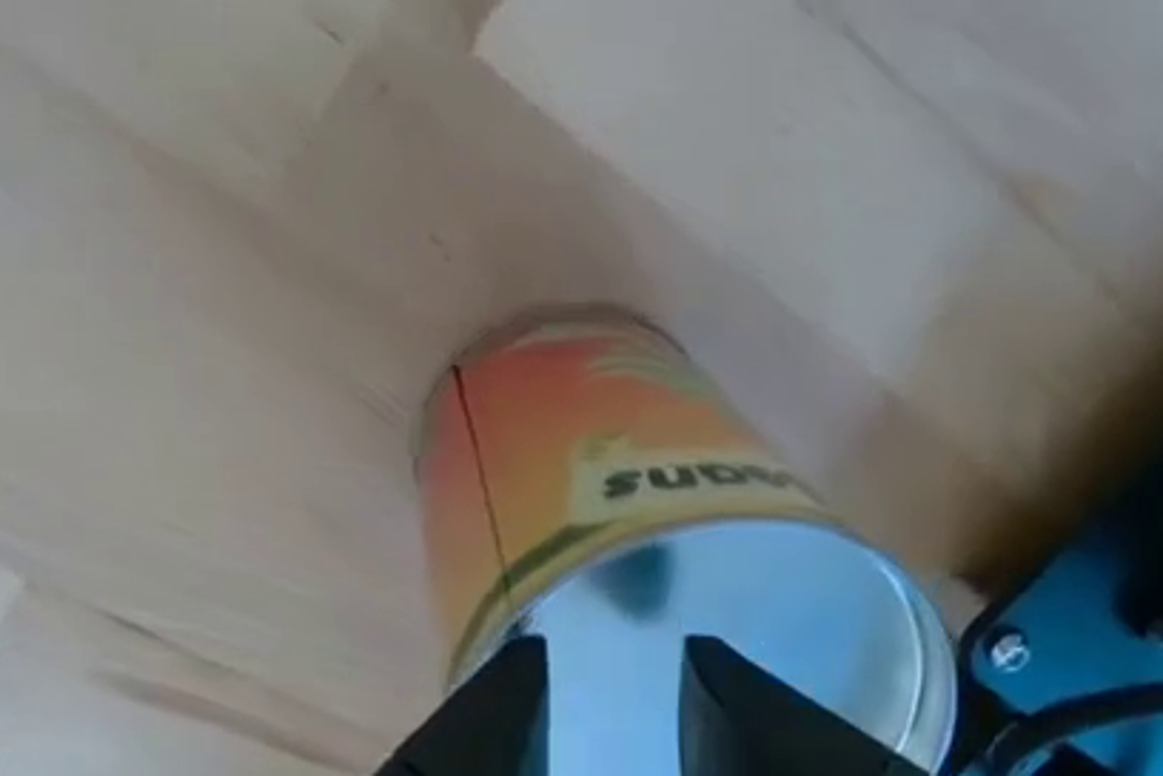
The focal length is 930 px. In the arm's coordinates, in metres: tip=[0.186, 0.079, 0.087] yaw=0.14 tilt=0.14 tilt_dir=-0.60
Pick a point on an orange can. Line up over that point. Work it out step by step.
Orange can: pixel (614, 497)
Where the gripper would land: (612, 599)
Offset right in the picture ≈ -0.001 m
Offset up in the picture ≈ 0.015 m
Picture right, in the arm's axes = (cos(yaw), sin(yaw)) = (cos(0.14), sin(0.14)) = (0.990, 0.140)
Picture up, in the arm's axes = (-sin(yaw), cos(yaw)) = (-0.140, 0.990)
Move = offset right * picture right + offset up * picture up = -0.001 * (0.990, 0.140) + 0.015 * (-0.140, 0.990) = (-0.003, 0.015) m
Target = tip + move = (0.186, 0.079) + (-0.003, 0.015) = (0.183, 0.094) m
Length of the move = sqrt((-0.003)^2 + 0.015^2) = 0.015 m
Lined up already (within 0.02 m)? 0.015 < 0.02, so yes
